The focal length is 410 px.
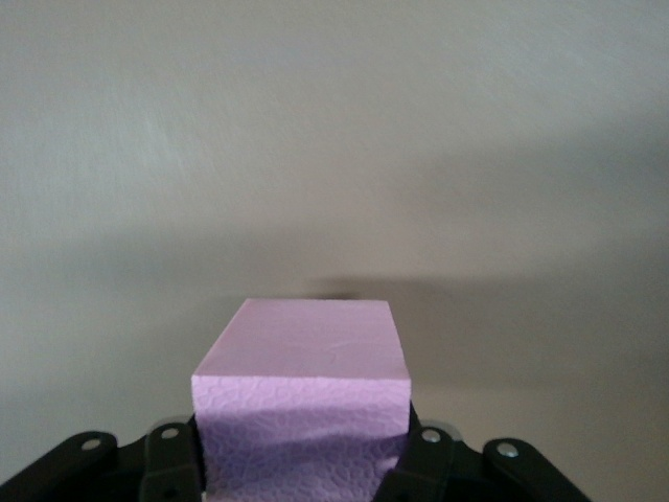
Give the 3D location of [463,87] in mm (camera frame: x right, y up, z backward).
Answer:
(58, 77, -185)

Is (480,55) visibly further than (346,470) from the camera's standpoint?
Yes

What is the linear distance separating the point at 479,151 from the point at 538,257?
0.200 ft

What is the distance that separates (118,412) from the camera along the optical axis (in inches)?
9.70

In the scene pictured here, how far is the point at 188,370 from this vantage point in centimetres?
23.4

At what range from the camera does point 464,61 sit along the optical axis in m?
0.182

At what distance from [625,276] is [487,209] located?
77 mm

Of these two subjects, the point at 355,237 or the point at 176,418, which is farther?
the point at 176,418

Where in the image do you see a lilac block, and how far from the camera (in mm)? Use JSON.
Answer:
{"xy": [304, 386], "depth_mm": 107}

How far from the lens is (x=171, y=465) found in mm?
97

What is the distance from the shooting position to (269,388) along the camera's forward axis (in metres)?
0.108

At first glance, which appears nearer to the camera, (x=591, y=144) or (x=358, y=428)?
(x=358, y=428)

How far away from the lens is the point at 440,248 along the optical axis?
20.4cm

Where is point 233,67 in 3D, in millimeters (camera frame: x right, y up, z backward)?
(-49, 89, -191)

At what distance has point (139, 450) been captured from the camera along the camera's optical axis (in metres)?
0.110

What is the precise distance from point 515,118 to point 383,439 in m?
0.153

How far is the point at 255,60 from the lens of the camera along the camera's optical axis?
190 millimetres

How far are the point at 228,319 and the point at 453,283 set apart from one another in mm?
122
